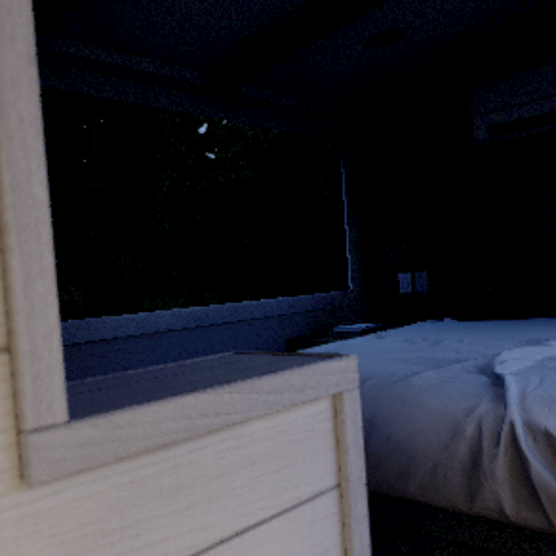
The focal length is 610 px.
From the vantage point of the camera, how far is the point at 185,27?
270 cm

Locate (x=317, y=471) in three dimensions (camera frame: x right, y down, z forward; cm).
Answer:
(4, 23, 72)

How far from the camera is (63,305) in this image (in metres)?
13.0

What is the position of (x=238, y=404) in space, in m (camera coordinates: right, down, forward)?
(-0.04, 0.13, 0.61)

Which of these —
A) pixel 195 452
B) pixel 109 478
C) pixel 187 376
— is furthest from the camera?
pixel 187 376

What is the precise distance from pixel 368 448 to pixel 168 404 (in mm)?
1204

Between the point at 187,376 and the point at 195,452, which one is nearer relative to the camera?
the point at 195,452

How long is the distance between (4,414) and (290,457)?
36 cm

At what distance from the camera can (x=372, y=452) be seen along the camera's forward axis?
1.63 m

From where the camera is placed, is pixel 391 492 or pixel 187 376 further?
pixel 391 492

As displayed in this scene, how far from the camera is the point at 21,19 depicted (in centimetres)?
44

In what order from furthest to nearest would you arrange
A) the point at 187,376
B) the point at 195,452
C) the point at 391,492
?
the point at 391,492
the point at 187,376
the point at 195,452

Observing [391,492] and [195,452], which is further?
[391,492]

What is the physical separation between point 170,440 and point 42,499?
0.13 metres

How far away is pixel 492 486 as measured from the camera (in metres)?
1.44

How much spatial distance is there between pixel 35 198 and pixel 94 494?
9.7 inches

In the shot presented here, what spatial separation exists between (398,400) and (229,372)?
3.40ft

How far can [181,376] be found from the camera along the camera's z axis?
2.28 ft

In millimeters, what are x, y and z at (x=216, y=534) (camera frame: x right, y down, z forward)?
(-63, 255, 587)

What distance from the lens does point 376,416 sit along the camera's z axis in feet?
5.43

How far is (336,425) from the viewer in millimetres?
761

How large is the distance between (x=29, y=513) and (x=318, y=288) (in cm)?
1280

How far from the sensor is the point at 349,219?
4177mm
